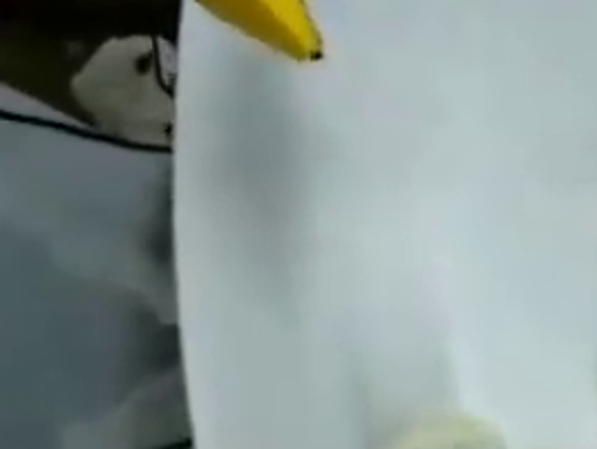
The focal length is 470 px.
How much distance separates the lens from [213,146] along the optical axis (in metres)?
0.350

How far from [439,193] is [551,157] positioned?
95 millimetres

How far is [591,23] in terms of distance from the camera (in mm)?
374

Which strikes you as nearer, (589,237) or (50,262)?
(50,262)

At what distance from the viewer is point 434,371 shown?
267mm

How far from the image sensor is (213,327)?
0.296 m

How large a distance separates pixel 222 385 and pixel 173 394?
0.056 m

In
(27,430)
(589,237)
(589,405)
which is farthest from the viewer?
(589,237)

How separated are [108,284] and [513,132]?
303mm

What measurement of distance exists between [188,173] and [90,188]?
2.93 inches

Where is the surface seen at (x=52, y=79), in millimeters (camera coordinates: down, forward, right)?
(-305, 797, -469)

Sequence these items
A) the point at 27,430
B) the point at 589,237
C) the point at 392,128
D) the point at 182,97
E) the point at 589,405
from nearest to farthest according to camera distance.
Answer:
the point at 27,430 < the point at 589,405 < the point at 589,237 < the point at 392,128 < the point at 182,97

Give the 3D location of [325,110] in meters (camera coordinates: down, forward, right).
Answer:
(-0.086, 0.351, 0.018)

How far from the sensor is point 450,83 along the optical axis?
350 millimetres

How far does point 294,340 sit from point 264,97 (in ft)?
0.622

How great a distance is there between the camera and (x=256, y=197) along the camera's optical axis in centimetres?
32.8

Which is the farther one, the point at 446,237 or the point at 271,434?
the point at 446,237

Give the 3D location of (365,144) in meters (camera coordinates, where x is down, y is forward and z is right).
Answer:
(-0.058, 0.335, 0.046)

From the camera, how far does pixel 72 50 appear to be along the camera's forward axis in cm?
80.6

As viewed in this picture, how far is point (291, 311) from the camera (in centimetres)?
29.3

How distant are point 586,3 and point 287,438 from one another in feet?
1.595

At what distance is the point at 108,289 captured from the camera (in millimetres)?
296

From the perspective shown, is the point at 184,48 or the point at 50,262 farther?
the point at 184,48
